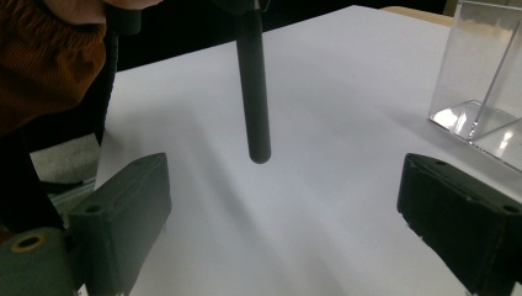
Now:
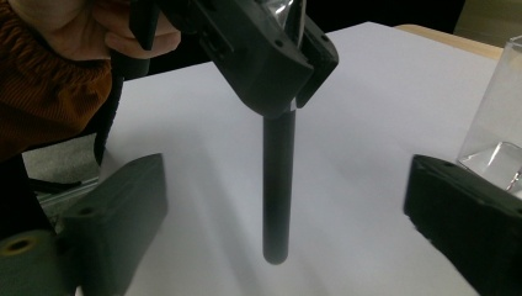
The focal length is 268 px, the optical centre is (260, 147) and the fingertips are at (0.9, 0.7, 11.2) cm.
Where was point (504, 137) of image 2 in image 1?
[464, 92]
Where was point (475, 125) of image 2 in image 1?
[440, 84]
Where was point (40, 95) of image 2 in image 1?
[39, 59]
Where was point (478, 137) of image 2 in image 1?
[443, 95]
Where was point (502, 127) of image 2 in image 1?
[462, 83]
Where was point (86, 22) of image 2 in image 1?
out of view
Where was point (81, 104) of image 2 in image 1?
[79, 71]
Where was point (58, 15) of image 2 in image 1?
out of view
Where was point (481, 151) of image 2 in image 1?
[448, 107]
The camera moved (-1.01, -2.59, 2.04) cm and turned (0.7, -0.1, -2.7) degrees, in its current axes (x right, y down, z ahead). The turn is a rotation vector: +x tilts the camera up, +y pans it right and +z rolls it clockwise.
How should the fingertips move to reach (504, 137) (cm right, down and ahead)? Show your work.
Same point in image 1: (464, 92)
Lens distortion: small
Corrected for the turn = (464, 92) rotated by (-0.7, 0.1, 2.7) degrees = (467, 105)
Disparity in x = 467 - 504 = -37 px
Pixels from centre = 467 - 260 = 207 px
Depth = (focal length * move right - pixels from centre * move ahead) / disparity = (268 * (-1.01) - 207 * 2.04) / (-37) = (-270.68 - 422.28) / (-37) = -692.96 / (-37) = 18.7 cm
Right of the camera ≈ 17.2 cm
Down from the camera ≈ -0.7 cm
Offset = (right, down, depth) - fingertips = (17.2, -0.7, 18.7) - (0.9, 0.7, 11.2) = (16.3, -1.4, 7.5) cm
Between the fingers? no
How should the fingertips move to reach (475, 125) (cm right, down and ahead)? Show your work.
Same point in image 1: (440, 84)
Lens distortion: small
Corrected for the turn = (440, 84) rotated by (-0.7, 0.1, 2.7) degrees = (443, 96)
Disparity in x = 443 - 475 = -32 px
Pixels from centre = 443 - 260 = 183 px
Depth = (focal length * move right - pixels from centre * move ahead) / disparity = (268 * (-1.01) - 183 * 2.04) / (-32) = (-270.68 - 373.32) / (-32) = -644 / (-32) = 20.1 cm
Right of the camera ≈ 16.3 cm
Down from the camera ≈ -1.7 cm
Offset = (right, down, depth) - fingertips = (16.3, -1.7, 20.1) - (0.9, 0.7, 11.2) = (15.4, -2.4, 8.9) cm
Between the fingers? no
